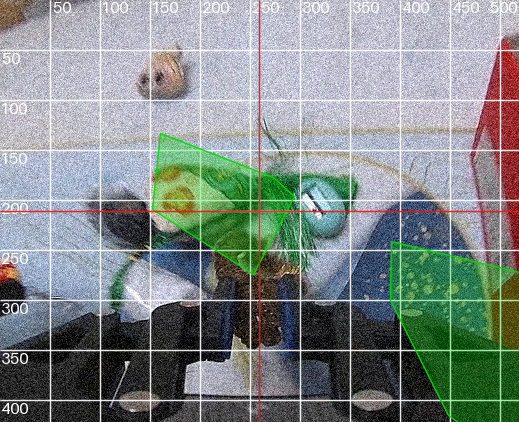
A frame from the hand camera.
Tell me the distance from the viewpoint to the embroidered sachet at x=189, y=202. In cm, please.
24.8 centimeters
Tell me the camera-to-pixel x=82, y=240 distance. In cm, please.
30.6 centimeters
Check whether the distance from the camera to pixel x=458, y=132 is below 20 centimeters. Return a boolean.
false
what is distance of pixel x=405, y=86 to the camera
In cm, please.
31.1 centimeters
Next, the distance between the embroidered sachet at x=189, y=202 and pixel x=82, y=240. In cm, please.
12.3 centimeters
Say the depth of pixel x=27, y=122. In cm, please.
41.5 centimeters
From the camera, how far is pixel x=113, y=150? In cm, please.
34.9 centimeters
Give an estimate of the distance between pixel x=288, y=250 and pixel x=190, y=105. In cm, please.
17.5 centimeters
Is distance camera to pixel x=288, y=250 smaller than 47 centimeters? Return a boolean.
true
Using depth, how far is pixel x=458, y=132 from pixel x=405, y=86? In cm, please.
6.4 centimeters
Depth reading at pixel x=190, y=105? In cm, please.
35.5 centimeters
